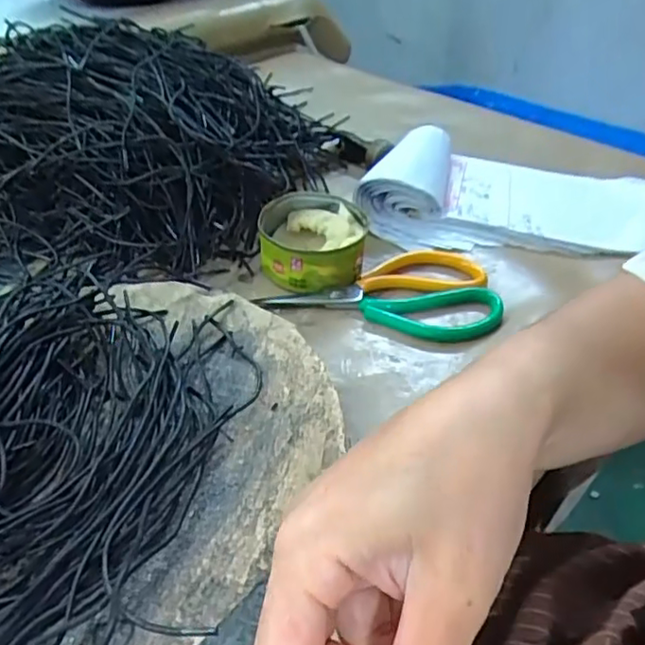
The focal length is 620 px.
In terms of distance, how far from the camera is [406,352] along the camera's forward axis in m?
0.419

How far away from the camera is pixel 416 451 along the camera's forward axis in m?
0.188

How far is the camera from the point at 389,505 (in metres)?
0.180

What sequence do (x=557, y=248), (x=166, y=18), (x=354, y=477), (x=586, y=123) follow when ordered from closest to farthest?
(x=354, y=477) < (x=557, y=248) < (x=166, y=18) < (x=586, y=123)

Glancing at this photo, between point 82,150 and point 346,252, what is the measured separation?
0.200 m

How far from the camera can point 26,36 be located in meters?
0.469

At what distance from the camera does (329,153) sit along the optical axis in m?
0.581

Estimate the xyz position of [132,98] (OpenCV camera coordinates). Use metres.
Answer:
(-0.135, -0.159, 0.438)

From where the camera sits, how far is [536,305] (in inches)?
17.64

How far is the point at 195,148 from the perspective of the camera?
440mm

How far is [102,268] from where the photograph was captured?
444mm

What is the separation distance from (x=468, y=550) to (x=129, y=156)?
36.6cm

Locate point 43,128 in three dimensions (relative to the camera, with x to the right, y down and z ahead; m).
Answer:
(-0.203, -0.142, 0.450)

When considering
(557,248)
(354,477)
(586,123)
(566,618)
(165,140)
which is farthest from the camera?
(586,123)

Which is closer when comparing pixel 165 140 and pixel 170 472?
pixel 170 472

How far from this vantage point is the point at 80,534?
0.941ft

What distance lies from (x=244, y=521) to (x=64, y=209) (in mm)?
276

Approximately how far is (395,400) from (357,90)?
46.5 centimetres

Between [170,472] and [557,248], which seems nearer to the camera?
[170,472]

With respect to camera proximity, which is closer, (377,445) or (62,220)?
(377,445)

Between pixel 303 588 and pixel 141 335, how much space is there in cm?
23.8

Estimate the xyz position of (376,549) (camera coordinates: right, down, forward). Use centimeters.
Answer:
(1.6, 6.6, 17.9)

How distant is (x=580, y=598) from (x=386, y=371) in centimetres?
19.1
